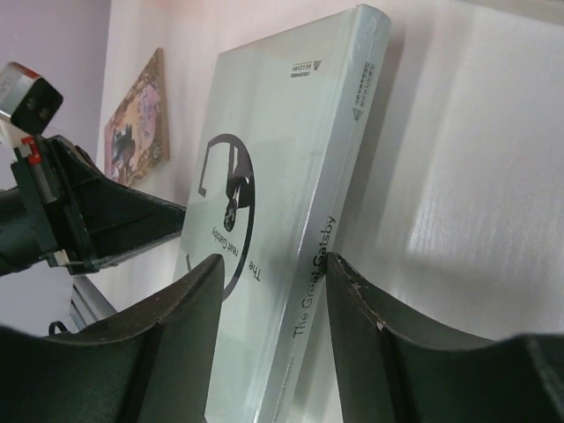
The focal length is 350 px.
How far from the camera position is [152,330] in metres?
0.070

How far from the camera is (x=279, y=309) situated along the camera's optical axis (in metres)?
0.143

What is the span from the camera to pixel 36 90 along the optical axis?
255 millimetres

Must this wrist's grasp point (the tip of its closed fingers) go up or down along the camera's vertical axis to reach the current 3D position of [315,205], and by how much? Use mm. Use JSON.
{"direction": "up", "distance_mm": 24}

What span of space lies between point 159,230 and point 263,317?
14.6 centimetres

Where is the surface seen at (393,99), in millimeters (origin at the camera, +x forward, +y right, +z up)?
(155, 50, 52)

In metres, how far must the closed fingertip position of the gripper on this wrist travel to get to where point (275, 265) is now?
0.003

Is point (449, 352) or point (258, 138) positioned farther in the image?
point (258, 138)

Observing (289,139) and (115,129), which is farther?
(115,129)

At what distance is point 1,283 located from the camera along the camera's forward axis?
0.566m

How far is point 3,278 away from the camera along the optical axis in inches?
22.24

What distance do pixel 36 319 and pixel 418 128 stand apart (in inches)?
27.85

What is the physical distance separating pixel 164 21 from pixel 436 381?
1.388ft

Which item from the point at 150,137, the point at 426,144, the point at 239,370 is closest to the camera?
the point at 426,144

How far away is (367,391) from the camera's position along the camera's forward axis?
0.075 m

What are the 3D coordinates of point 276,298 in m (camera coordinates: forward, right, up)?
(0.146, -0.002, -0.035)

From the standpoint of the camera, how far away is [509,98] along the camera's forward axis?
121mm

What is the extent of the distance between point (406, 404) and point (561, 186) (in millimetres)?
93

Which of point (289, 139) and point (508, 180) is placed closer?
point (508, 180)

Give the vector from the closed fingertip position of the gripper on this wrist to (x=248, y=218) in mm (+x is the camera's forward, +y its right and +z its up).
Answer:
(27, -13, 18)

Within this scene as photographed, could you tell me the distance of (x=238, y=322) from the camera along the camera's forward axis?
0.170m

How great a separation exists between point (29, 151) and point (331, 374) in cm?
24.1

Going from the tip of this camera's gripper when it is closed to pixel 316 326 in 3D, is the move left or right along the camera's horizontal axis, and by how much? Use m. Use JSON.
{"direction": "right", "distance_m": 0.022}

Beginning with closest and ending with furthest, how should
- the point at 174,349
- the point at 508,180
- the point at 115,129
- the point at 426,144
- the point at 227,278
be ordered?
the point at 174,349
the point at 508,180
the point at 426,144
the point at 227,278
the point at 115,129

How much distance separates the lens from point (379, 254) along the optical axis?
0.157 meters

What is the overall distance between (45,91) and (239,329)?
24.0 cm

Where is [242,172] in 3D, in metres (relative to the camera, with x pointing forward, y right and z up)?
(0.189, -0.021, 0.023)
